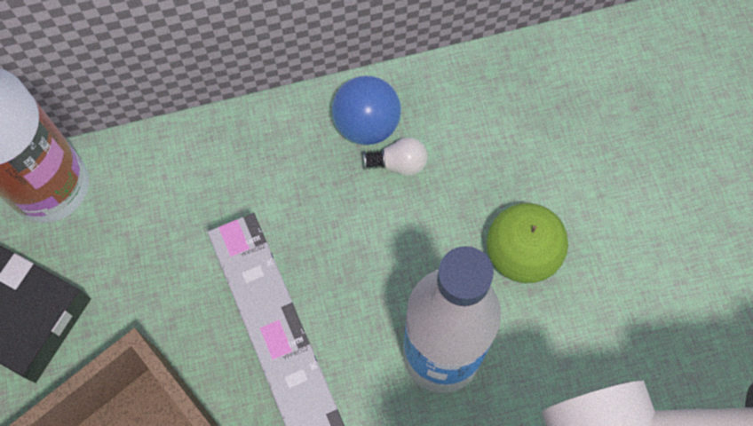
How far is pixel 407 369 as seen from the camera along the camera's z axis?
0.722 m

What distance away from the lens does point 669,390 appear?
0.720 meters

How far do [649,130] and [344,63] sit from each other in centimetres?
52.4

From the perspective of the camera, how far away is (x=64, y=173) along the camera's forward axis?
2.384ft

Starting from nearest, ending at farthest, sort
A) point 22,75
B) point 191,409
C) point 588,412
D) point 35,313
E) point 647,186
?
1. point 588,412
2. point 191,409
3. point 35,313
4. point 647,186
5. point 22,75

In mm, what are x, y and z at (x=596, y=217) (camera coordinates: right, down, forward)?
(179, 4, 767)

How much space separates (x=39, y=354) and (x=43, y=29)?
420mm

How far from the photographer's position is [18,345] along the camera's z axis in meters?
0.705

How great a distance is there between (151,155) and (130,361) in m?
0.189

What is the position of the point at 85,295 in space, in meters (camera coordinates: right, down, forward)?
(-0.227, 0.065, 0.734)

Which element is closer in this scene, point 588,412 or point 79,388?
point 588,412

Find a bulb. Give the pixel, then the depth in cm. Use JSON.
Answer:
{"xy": [399, 157], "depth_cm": 75.6}

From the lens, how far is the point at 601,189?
0.775 meters

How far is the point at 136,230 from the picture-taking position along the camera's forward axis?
76.6 centimetres

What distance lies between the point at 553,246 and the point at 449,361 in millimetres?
152

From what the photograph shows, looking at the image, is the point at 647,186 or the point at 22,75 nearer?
the point at 647,186

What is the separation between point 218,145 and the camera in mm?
791

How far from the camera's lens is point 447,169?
0.782 m
